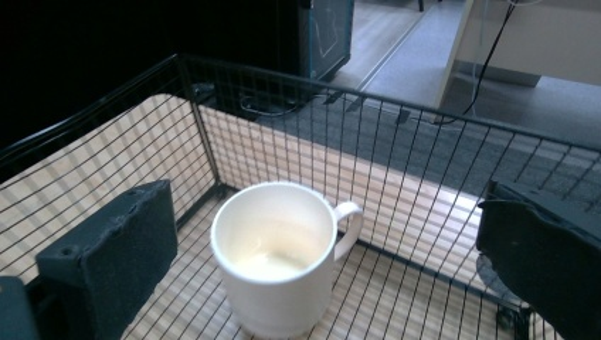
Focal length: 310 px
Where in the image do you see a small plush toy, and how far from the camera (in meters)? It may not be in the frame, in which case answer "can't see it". can't see it
